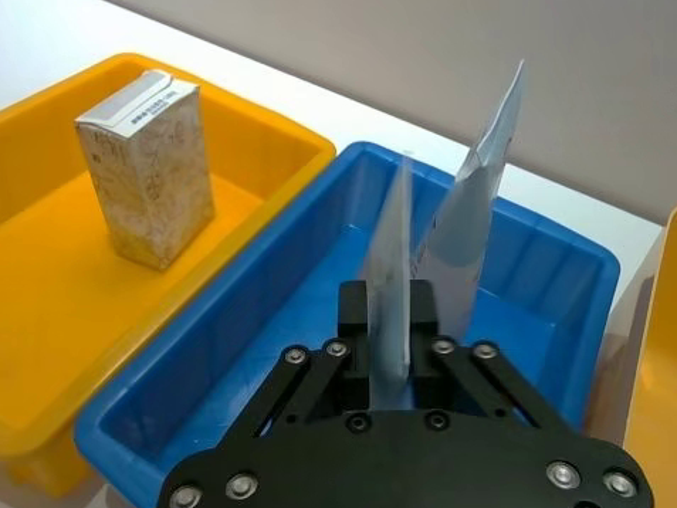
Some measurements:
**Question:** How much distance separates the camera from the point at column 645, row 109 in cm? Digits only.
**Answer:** 40.7

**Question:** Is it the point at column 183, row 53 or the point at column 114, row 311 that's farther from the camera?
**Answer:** point at column 183, row 53

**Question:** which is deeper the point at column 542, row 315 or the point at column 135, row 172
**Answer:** point at column 542, row 315

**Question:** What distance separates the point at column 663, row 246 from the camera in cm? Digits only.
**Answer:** 25.5

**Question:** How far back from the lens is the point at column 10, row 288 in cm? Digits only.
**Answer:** 32.5

